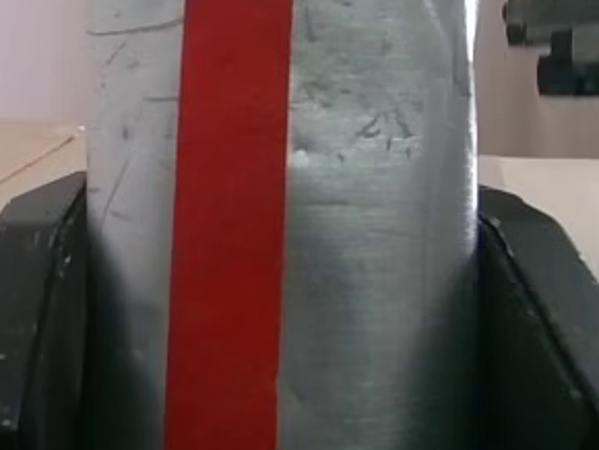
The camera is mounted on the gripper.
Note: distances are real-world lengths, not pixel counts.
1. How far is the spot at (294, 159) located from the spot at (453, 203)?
1.6 cm
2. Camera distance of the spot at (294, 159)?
6.8 cm
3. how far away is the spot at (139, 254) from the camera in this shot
7.1 cm
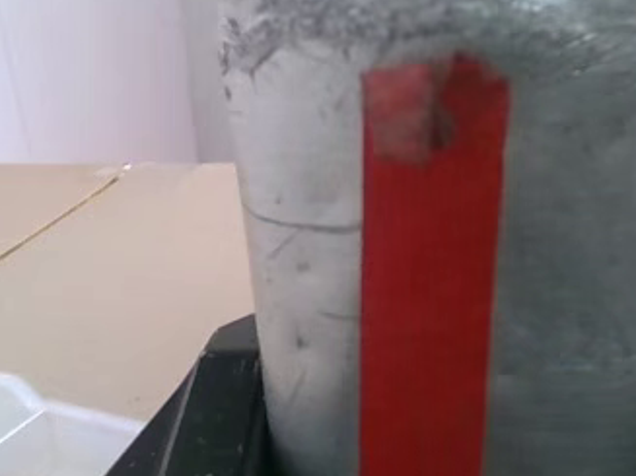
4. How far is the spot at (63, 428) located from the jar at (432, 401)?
24.5 cm
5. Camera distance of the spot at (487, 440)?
5.8 cm
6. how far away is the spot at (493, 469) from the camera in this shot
5.9 cm
